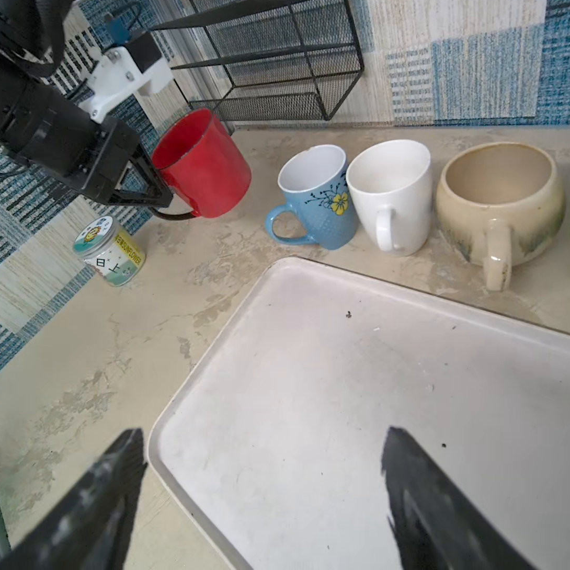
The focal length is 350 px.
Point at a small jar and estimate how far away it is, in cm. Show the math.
Position in the image: (107, 248)
Endpoints: (85, 228), (136, 272)
Span in pixels = √((136 - 85)² + (272 - 228)²) = 67 px
Physical span ≈ 10.9 cm
Depth = focal length × physical span / span in pixels = 350 × 10.9 / 67 = 56.9 cm
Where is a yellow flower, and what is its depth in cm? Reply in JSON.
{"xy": [341, 202], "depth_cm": 40.2}
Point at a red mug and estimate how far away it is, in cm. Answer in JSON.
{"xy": [202, 166], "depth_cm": 35.8}
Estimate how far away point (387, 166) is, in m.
0.39
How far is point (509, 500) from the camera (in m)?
0.24
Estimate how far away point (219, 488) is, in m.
0.32
